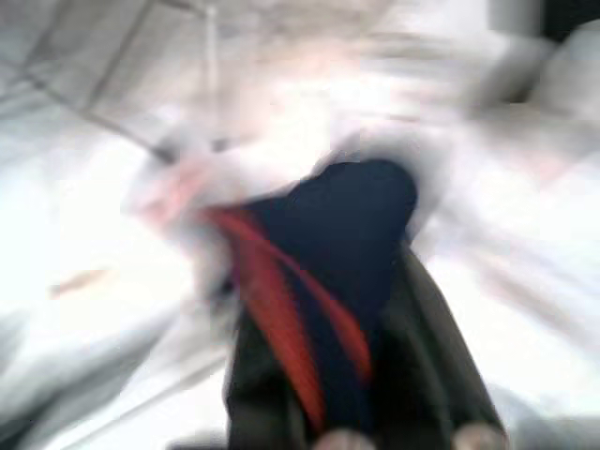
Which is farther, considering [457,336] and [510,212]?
[510,212]

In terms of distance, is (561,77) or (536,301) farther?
(561,77)

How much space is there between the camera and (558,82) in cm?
89.5

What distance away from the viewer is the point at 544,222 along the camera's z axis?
785mm

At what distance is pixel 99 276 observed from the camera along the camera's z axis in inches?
32.99

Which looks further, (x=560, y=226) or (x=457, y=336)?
(x=560, y=226)

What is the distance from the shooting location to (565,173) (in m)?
0.81

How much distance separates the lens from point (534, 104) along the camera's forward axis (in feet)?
2.90

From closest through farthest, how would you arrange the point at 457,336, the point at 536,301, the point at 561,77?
the point at 457,336 < the point at 536,301 < the point at 561,77

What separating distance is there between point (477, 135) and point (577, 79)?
27.4 cm

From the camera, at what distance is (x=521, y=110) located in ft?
2.90

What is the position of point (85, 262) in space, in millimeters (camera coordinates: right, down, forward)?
(-482, 91, 849)

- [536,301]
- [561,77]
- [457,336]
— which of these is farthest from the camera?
[561,77]

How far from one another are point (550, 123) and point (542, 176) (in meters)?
0.14

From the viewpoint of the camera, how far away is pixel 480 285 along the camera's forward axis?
0.76 m

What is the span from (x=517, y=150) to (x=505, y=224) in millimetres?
183

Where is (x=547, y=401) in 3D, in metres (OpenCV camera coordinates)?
(0.436, 0.316, 0.669)

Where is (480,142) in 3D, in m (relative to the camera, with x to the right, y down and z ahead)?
(0.413, -0.184, 0.869)

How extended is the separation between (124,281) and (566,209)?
3.127 feet

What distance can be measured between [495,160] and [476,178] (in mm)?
63

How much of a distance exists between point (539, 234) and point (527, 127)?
0.26 metres

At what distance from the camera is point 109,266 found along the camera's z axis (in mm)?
840

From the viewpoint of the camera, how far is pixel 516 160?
83.9 cm
